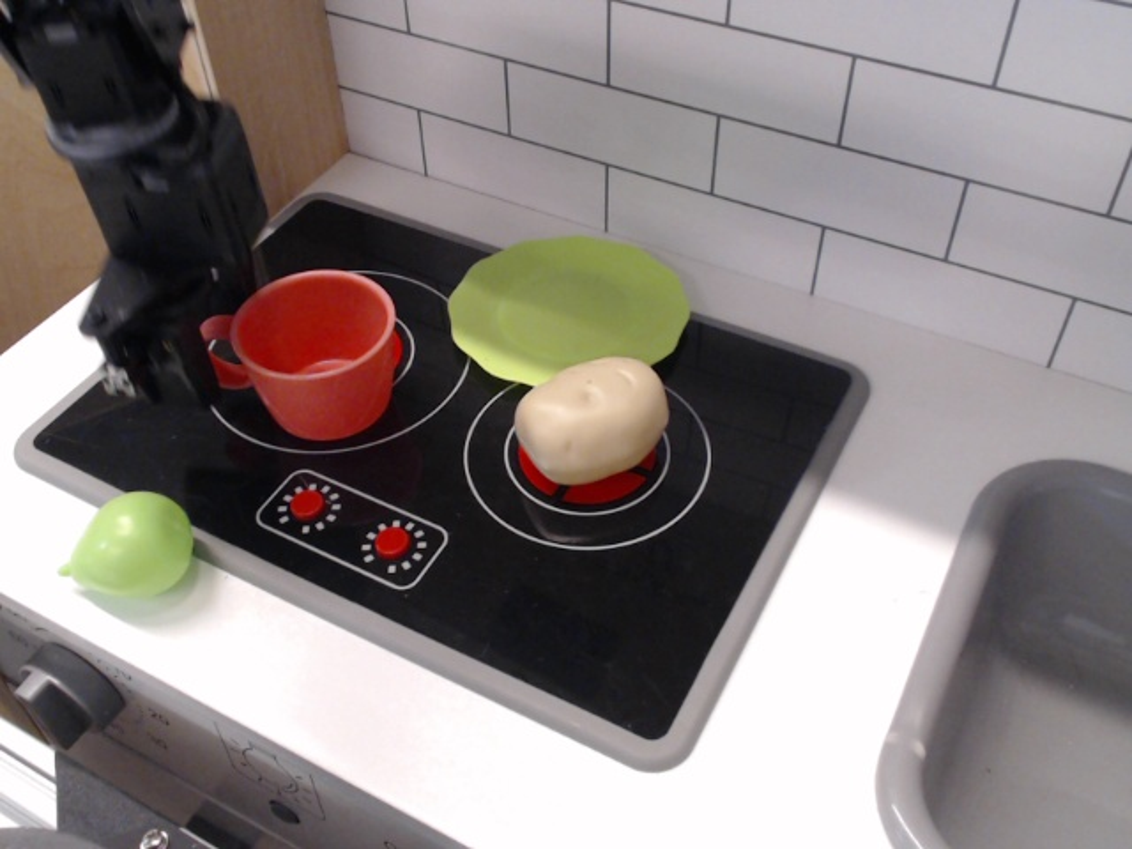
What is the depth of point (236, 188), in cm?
34.2
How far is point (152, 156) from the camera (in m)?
0.32
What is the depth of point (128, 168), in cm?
32.8
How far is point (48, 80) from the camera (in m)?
0.31
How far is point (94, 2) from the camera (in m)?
0.31
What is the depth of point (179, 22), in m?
0.33
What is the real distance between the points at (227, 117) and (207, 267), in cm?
5.0
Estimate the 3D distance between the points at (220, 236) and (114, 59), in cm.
6.1
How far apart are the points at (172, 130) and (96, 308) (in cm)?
6.2
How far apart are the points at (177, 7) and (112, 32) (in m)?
0.04
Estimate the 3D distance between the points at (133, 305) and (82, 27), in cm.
8.4
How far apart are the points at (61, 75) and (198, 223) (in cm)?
5.7
